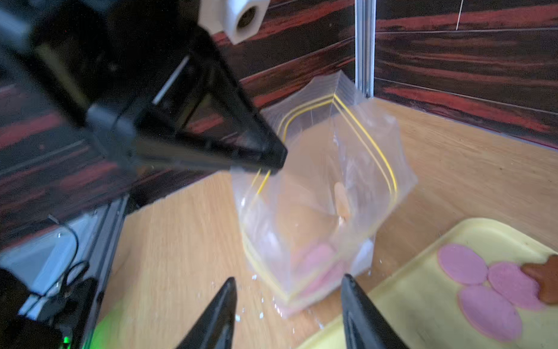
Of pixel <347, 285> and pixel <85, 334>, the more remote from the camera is pixel <85, 334>.
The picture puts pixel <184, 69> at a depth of four inches.
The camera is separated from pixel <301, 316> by nine inches.
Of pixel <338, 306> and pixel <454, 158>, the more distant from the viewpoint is pixel <454, 158>.
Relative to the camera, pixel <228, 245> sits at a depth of thirteen inches.
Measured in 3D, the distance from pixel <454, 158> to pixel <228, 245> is sixteen inches.
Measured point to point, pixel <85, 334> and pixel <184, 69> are fourteen inches apart.
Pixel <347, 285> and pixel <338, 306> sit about seven inches from each other.
